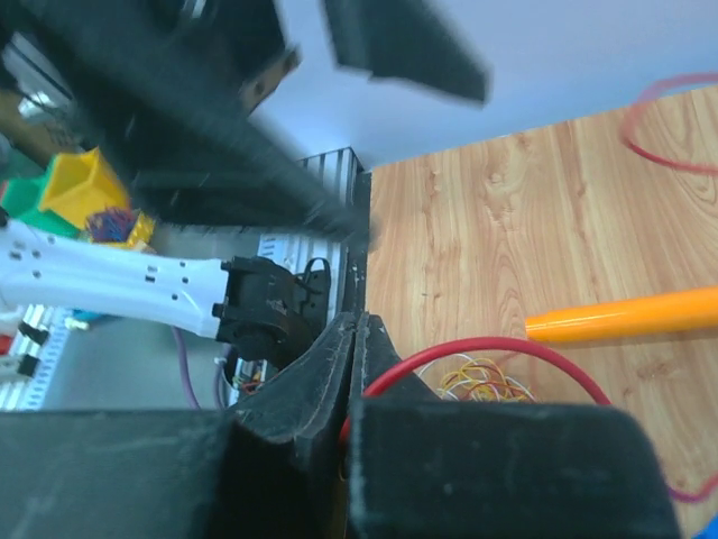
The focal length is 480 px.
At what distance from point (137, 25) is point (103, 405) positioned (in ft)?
2.150

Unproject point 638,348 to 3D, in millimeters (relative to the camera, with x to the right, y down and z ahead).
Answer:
(255, 72, 428)

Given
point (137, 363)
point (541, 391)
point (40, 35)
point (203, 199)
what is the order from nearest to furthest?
point (40, 35) < point (203, 199) < point (541, 391) < point (137, 363)

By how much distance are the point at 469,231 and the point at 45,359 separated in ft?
2.187

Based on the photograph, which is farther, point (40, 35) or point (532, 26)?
point (532, 26)

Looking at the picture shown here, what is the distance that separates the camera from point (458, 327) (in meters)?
0.511

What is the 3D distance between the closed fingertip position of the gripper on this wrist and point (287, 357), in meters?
0.383

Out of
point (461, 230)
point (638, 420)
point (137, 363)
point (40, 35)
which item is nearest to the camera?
point (40, 35)

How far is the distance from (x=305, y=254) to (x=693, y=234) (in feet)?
1.444

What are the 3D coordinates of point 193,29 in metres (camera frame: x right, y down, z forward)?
(-0.055, -0.080, 0.160)

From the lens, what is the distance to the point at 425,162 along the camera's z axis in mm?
647

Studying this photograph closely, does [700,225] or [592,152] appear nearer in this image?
[700,225]

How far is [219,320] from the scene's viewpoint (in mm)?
442

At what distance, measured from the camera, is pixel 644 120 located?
54.1 cm

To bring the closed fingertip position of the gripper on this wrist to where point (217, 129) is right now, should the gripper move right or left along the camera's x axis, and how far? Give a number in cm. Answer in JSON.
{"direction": "left", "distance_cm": 3.6}

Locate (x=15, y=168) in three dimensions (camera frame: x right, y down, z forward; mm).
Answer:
(-1631, -478, 2309)

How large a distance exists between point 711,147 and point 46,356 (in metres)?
0.932

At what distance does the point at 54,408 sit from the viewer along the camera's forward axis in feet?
2.386

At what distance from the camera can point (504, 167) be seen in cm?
58.9

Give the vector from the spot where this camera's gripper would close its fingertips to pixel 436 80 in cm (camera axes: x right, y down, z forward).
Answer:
(3.5, -9.7, 5.2)

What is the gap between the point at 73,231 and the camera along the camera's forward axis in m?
0.873

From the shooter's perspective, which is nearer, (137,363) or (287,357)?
(287,357)

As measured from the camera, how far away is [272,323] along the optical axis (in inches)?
17.68

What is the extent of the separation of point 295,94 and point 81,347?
0.493m

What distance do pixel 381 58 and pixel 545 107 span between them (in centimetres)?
47.9

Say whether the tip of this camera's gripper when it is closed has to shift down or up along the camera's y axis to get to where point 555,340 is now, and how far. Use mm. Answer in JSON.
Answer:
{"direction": "down", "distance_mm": 49}

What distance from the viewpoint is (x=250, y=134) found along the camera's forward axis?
13.1cm
